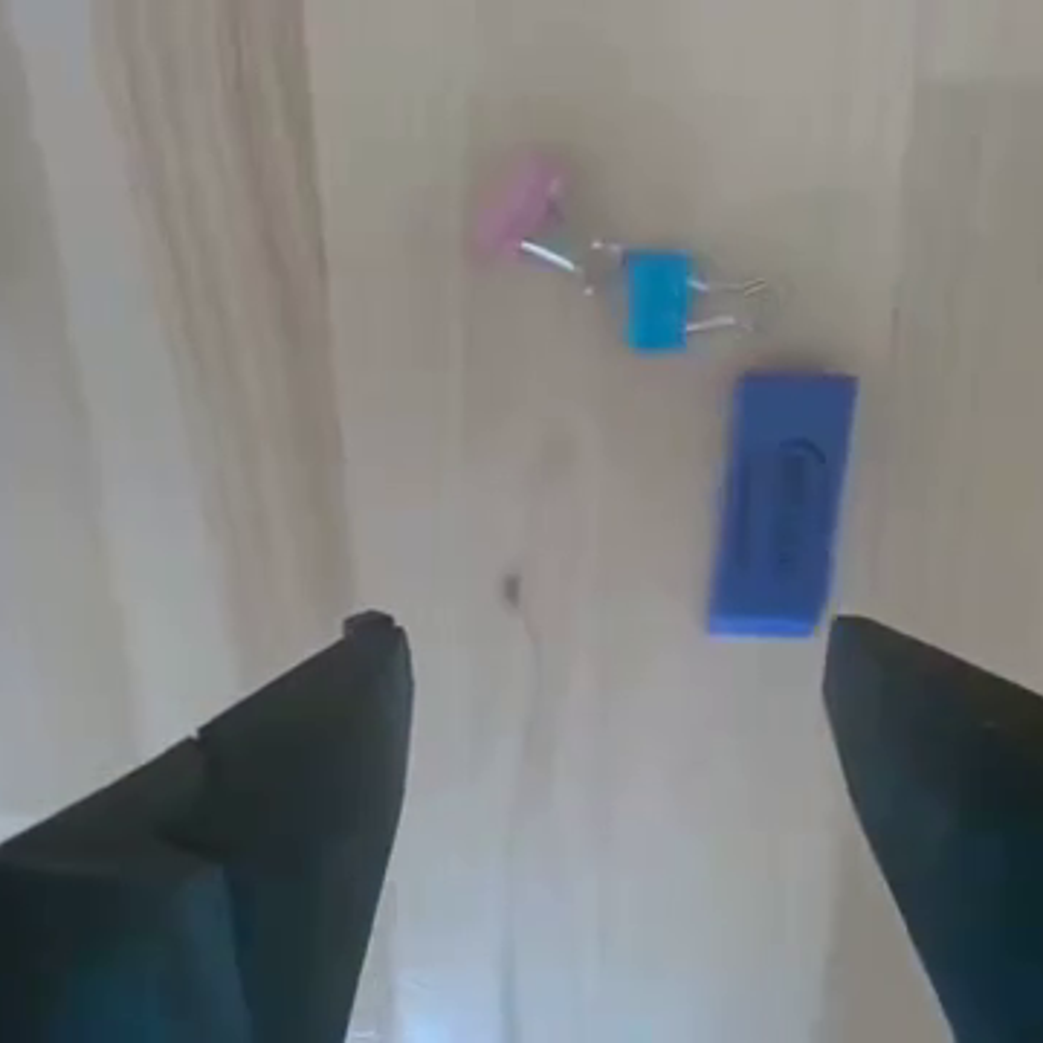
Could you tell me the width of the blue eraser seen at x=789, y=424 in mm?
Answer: 20
